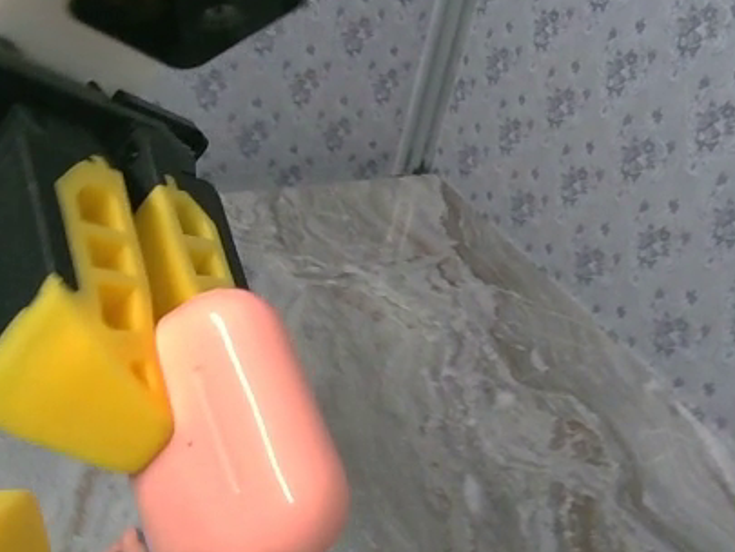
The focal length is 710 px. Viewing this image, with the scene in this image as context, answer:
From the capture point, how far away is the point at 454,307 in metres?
0.705

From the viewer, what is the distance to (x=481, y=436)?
22.49 inches

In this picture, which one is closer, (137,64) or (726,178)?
(137,64)

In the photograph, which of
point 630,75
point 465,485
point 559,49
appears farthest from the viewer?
point 559,49

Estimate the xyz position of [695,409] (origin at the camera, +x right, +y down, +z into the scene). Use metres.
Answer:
(0.314, 0.127, 0.670)

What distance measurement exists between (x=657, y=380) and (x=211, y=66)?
1.862 ft

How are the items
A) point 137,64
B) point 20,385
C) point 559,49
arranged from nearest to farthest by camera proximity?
1. point 20,385
2. point 137,64
3. point 559,49

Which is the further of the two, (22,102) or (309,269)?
(309,269)

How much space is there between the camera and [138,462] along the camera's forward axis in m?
0.144

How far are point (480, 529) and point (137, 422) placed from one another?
0.409 meters

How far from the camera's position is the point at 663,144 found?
2.156 ft

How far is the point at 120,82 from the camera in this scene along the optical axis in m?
0.193

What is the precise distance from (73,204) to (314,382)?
45.1cm

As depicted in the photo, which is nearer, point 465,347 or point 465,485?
point 465,485

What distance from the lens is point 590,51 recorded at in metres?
0.712

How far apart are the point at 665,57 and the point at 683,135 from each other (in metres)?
0.075

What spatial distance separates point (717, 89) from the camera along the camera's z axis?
1.974 feet

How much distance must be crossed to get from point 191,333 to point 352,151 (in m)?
0.811

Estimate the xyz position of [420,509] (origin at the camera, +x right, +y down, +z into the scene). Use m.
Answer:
(0.037, 0.164, 0.505)

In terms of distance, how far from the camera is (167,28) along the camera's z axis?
0.529 feet

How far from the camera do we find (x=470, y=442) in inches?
22.25

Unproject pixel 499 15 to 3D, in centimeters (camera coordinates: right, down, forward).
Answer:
(15.6, -30.7, 81.9)

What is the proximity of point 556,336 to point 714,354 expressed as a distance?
144mm
